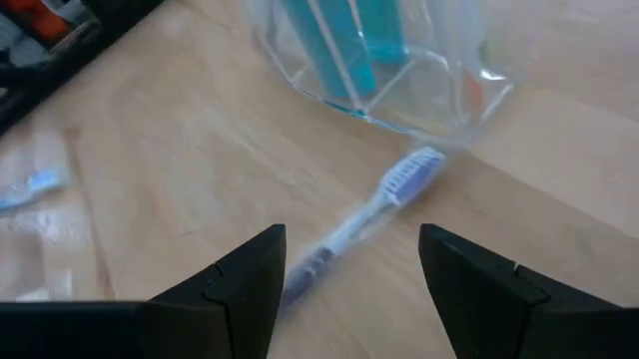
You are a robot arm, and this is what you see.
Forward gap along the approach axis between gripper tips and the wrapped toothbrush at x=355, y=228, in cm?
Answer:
About 3.6 cm.
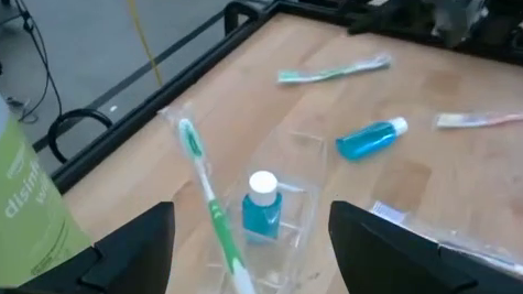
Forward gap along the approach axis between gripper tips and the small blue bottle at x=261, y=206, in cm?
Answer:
About 18.6 cm.
